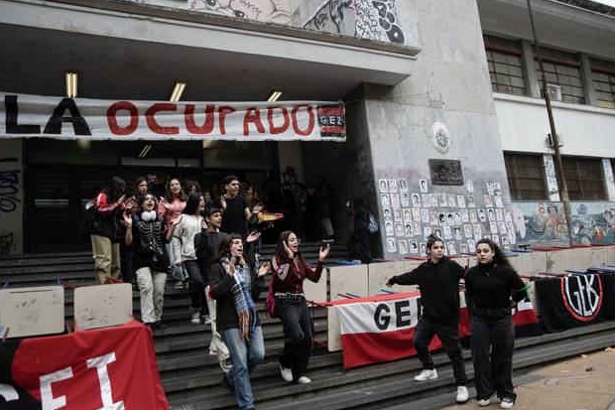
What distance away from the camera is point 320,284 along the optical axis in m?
7.73

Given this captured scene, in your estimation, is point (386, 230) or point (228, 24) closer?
point (228, 24)

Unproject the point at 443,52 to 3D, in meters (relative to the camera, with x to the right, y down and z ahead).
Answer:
(3.88, -4.35, 13.37)

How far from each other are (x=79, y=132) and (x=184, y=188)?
2180mm

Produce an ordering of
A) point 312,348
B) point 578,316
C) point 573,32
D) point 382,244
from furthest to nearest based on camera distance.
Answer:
point 573,32
point 382,244
point 578,316
point 312,348

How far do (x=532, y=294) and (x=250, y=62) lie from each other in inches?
284

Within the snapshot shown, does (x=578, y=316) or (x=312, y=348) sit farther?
(x=578, y=316)

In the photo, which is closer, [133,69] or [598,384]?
[598,384]

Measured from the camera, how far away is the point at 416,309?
23.6 ft

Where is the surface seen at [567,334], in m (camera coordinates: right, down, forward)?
(4.67, 2.32, 8.35)

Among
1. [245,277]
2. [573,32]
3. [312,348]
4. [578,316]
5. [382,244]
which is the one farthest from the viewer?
[573,32]

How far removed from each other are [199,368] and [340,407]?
1.80 meters

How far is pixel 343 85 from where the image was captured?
1171 cm

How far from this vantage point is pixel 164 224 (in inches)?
268

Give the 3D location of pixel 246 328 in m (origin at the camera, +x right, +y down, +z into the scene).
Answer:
(-0.66, 1.33, 5.01)

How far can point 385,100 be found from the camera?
11910 mm

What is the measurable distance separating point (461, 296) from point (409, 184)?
4.49 metres

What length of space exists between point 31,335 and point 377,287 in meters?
5.41

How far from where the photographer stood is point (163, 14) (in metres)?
8.65

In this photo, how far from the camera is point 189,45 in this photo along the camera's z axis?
8.91m

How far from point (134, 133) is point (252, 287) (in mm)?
5039

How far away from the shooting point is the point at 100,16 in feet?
27.2

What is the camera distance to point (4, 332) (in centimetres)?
474
